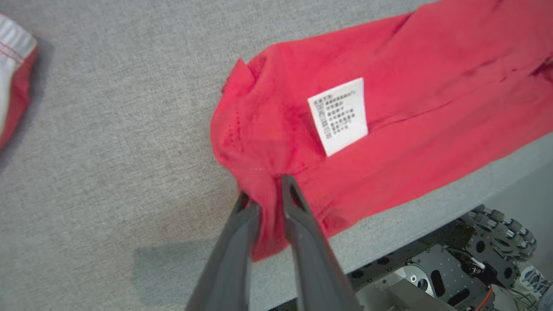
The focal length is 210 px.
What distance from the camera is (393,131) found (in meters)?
0.15

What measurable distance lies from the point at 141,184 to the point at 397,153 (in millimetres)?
175

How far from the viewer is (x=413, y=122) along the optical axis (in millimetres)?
155

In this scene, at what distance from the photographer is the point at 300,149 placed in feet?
0.47

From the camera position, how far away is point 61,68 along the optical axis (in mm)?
121

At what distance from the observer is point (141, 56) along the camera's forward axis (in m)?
0.13

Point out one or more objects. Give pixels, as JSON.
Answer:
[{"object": "white care label", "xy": [341, 115]}]

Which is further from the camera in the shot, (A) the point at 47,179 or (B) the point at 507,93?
(B) the point at 507,93

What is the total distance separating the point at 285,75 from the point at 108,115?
0.11 metres

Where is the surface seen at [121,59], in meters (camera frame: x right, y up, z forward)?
(-0.096, 0.065, 0.127)

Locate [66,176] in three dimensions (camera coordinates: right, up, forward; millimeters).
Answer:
(-128, -7, 124)

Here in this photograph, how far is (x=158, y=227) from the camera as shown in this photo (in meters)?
0.14

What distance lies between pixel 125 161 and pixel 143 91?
45 millimetres

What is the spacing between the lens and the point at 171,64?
13.3 centimetres

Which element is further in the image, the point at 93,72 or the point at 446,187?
the point at 446,187

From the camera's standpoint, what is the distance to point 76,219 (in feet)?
0.41

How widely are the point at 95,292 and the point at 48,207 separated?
61 mm

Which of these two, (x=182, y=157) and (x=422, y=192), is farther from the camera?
(x=422, y=192)
